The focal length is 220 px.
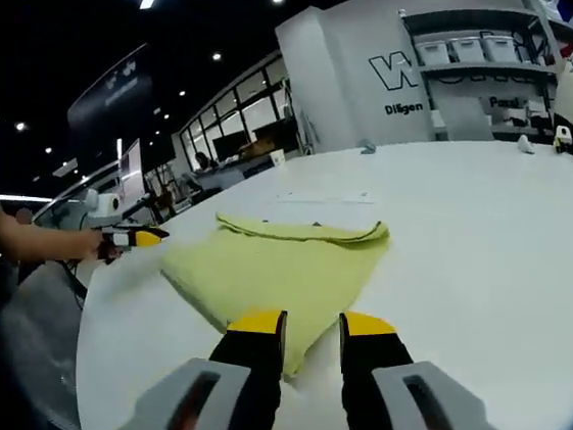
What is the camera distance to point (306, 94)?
2.46m

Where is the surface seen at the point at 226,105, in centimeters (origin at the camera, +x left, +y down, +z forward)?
(149.4, -260.5, 457.5)

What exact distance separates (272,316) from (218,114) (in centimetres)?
574.4

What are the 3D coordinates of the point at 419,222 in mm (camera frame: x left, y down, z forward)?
(-178, 10, 252)

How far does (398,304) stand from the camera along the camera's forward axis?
5.97 inches

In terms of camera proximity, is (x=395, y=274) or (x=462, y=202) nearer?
(x=395, y=274)

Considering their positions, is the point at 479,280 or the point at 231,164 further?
the point at 231,164

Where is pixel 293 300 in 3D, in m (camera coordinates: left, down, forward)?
(-0.006, 0.080, 0.191)

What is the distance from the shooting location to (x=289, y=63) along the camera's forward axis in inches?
93.63

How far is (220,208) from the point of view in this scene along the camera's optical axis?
26.14 inches

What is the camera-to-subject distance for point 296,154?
2737mm

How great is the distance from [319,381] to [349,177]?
1.659 feet

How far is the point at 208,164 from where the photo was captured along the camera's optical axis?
3625mm

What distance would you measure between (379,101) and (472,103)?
1356 mm

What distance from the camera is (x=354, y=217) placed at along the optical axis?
328 millimetres

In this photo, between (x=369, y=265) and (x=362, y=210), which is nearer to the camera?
(x=369, y=265)

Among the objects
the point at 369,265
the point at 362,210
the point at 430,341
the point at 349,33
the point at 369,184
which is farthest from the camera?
the point at 349,33

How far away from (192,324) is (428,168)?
0.56 m

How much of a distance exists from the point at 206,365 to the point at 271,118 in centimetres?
433.5

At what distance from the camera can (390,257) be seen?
212 mm

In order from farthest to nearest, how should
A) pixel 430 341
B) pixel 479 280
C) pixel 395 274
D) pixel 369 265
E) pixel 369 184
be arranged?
pixel 369 184 → pixel 369 265 → pixel 395 274 → pixel 479 280 → pixel 430 341

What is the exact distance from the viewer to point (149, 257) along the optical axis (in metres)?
0.45

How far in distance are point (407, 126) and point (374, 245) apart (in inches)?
98.16
